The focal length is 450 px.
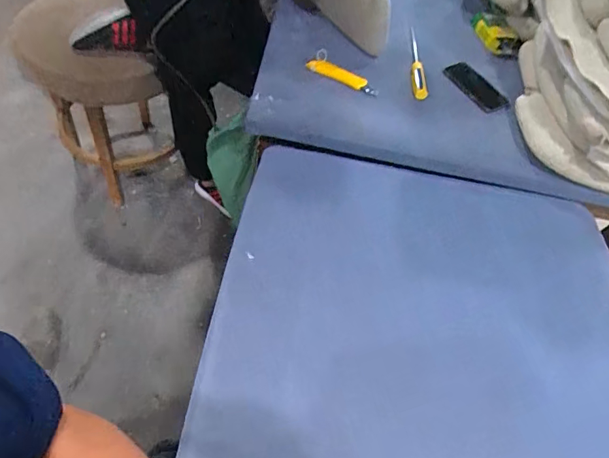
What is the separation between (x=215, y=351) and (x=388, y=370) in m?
0.270

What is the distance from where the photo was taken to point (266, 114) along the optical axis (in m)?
0.882

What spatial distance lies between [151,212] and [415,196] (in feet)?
3.786

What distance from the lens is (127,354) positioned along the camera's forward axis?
139.5cm

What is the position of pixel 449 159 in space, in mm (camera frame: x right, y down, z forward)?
(301, -145, 934)

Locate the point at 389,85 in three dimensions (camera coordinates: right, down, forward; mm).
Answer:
(186, -315, 987)

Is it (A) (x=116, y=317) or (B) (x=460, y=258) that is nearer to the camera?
(B) (x=460, y=258)

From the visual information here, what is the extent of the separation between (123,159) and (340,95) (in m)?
0.959

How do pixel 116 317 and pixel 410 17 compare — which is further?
pixel 116 317

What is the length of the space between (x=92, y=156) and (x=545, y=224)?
1.495 meters

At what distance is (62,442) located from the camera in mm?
290

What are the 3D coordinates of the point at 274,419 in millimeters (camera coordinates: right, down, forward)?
(-44, 272, 643)

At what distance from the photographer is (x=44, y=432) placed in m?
0.286

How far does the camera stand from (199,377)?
2.118 ft

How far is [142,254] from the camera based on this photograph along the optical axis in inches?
64.08

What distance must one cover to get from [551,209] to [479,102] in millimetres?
291

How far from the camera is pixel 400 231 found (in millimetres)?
825

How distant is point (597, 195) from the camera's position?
3.074ft

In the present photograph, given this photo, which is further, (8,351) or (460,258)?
(460,258)

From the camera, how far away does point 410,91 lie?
3.210 feet

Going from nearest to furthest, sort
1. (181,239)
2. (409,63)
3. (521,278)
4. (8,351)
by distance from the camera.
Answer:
(8,351) < (521,278) < (409,63) < (181,239)

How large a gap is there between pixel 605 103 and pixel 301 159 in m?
0.526

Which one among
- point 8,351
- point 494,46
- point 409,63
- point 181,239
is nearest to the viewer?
point 8,351
